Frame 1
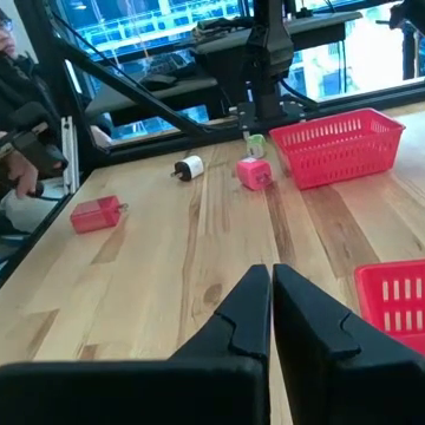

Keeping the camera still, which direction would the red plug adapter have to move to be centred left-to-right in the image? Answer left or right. Right
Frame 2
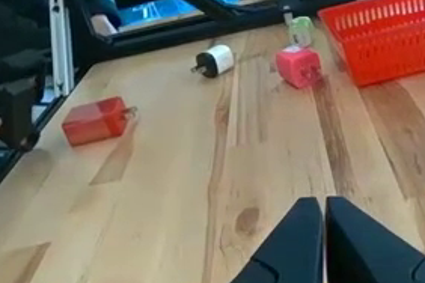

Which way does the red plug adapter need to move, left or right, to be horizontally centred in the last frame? Left
